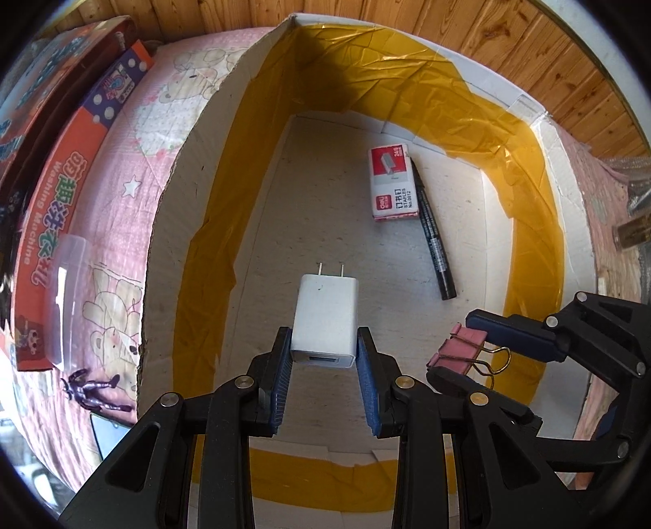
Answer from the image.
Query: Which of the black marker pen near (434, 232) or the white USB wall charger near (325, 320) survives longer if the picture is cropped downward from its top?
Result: the white USB wall charger
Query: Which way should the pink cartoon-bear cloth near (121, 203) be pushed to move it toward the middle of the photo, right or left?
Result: right
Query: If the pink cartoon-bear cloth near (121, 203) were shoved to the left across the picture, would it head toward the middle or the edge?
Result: the edge
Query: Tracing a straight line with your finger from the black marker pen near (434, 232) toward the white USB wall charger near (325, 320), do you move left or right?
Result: left
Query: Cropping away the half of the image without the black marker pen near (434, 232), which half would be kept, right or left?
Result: right
